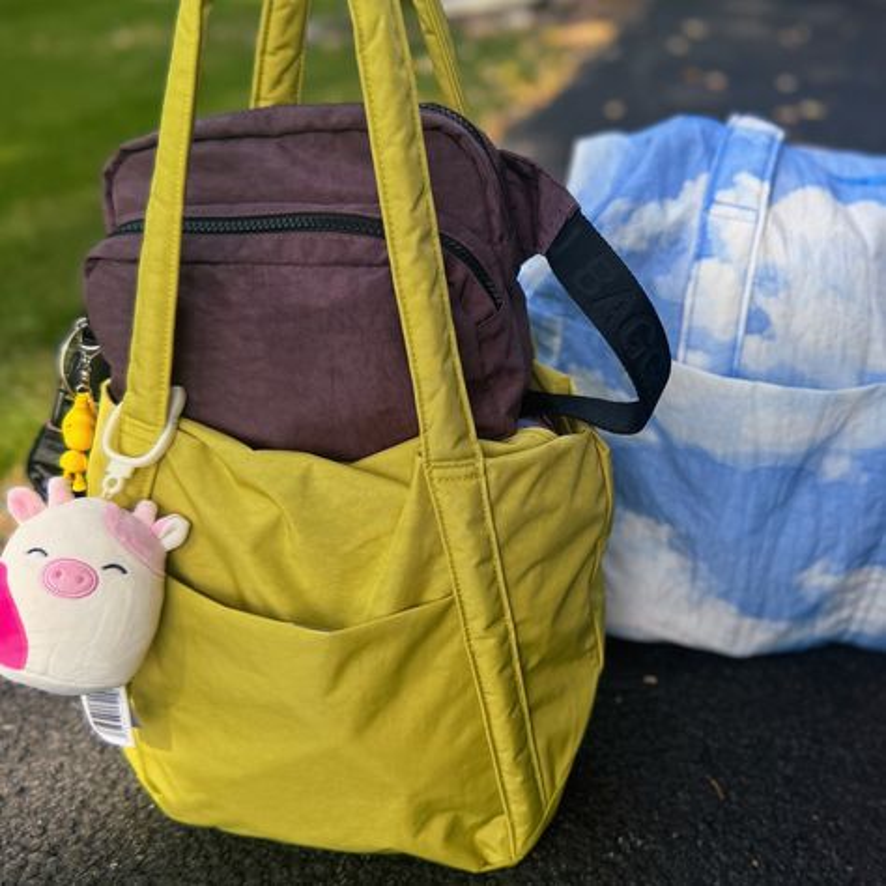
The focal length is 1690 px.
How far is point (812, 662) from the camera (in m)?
1.06
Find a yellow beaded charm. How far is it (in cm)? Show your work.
Pixel: (77, 440)
Endpoints: (73, 490), (83, 393)
Span in pixels = √((83 - 73)² + (490 - 393)²) = 98 px
True span ≈ 5.1 cm
Distance = focal length · true span / span in pixels = 1690 · 5.1 / 98 = 87.9 cm
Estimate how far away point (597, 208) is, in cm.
100.1
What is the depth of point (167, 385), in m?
0.82
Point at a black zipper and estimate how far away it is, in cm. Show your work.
Pixel: (316, 228)
Endpoints: (114, 228), (481, 262)
Span in pixels = √((481 - 114)² + (262 - 228)²) = 369 px
True span ≈ 17.8 cm
Distance = focal length · true span / span in pixels = 1690 · 17.8 / 369 = 81.5 cm
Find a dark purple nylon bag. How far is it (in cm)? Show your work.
Pixel: (324, 277)
Endpoints: (88, 277), (548, 247)
Span in pixels = √((548 - 88)² + (277 - 247)²) = 461 px
True span ≈ 22.7 cm
Distance = focal length · true span / span in pixels = 1690 · 22.7 / 461 = 83.2 cm
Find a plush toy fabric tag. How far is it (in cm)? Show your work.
Pixel: (109, 716)
Endpoints: (94, 692), (128, 746)
Span in pixels = √((128 - 94)² + (746 - 692)²) = 64 px
True span ≈ 3.3 cm
Distance = focal length · true span / span in pixels = 1690 · 3.3 / 64 = 87.1 cm
